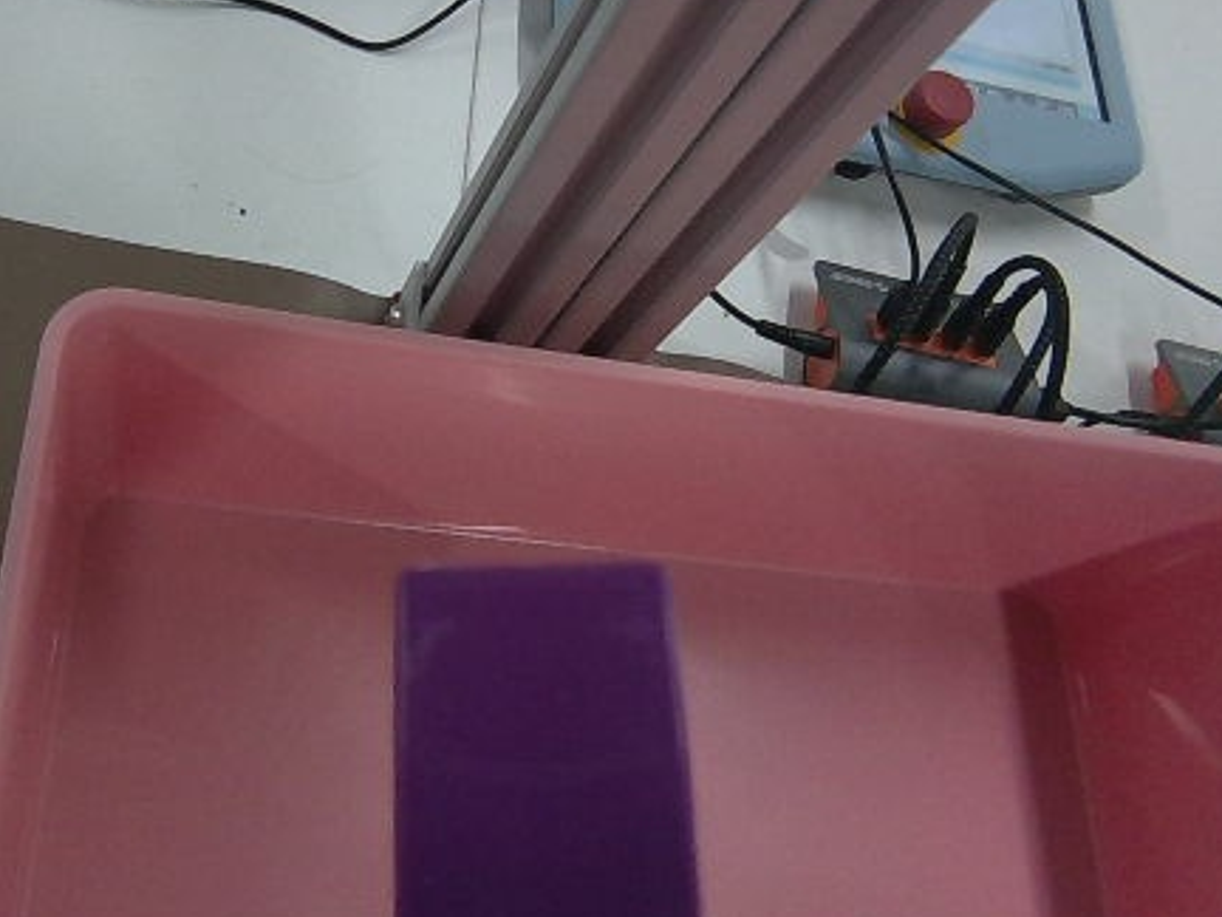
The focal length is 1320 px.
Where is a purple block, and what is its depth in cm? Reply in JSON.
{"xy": [544, 782], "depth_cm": 13.6}
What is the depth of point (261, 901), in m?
0.320
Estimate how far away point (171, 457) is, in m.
0.334
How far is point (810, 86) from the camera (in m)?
0.259
